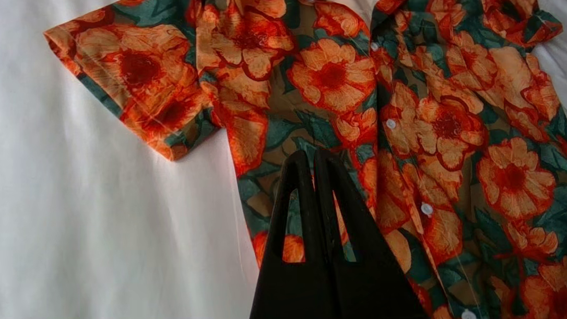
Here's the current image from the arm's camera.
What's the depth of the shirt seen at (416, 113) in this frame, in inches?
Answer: About 16 in.
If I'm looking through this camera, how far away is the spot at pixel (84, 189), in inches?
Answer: 11 in or so.
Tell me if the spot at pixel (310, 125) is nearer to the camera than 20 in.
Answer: Yes.
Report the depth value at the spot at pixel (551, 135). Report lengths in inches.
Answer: Around 18 in.
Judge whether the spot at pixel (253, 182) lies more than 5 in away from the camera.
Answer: Yes.
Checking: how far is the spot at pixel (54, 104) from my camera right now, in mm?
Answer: That's 294 mm.
